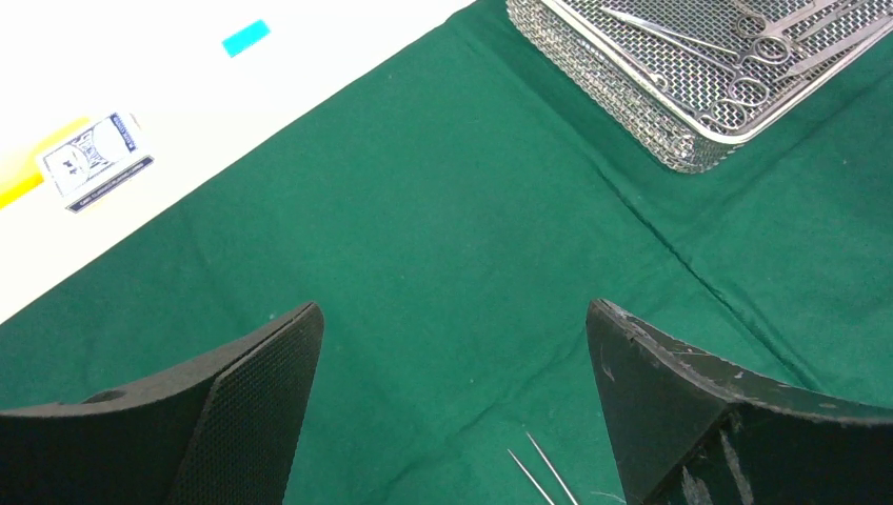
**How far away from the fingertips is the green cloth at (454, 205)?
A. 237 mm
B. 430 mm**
A

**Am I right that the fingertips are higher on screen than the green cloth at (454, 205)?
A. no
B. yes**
A

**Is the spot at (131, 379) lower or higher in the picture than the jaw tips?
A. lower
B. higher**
A

